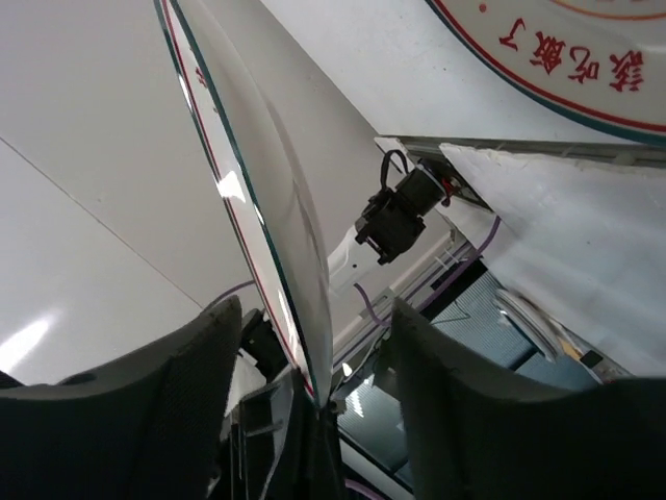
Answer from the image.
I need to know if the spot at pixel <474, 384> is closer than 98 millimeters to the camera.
yep
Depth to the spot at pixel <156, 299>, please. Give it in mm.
908 millimeters
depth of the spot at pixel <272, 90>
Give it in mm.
855 millimeters
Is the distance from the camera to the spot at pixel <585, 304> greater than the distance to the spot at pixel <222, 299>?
nope
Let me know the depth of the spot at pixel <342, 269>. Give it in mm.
601 millimeters
